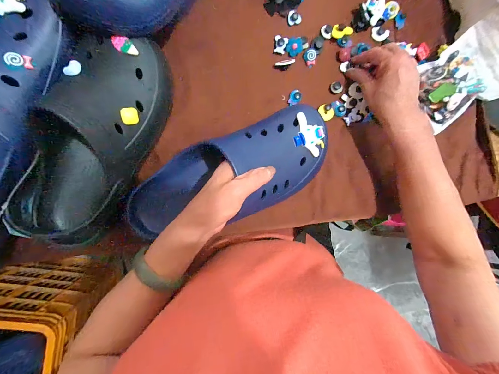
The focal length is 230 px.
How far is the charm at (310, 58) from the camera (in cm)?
35.3
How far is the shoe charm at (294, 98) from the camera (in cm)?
35.2
